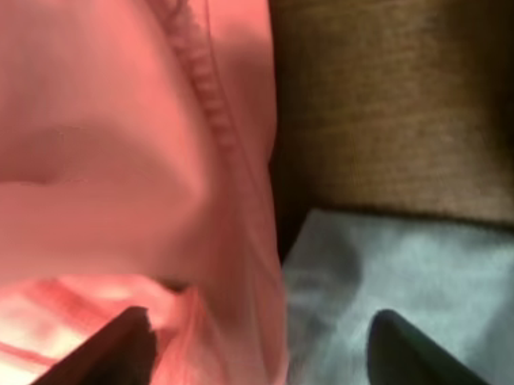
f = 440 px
If something struck the pale grey-blue garment at pixel column 426, row 305 on its right as seen in the photo, would the pale grey-blue garment at pixel column 426, row 305 move toward the edge or the middle of the frame?
Answer:
the middle
In a vertically flipped version of this photo, is the pale grey-blue garment at pixel column 426, row 305 on the right or left?
Answer:
right
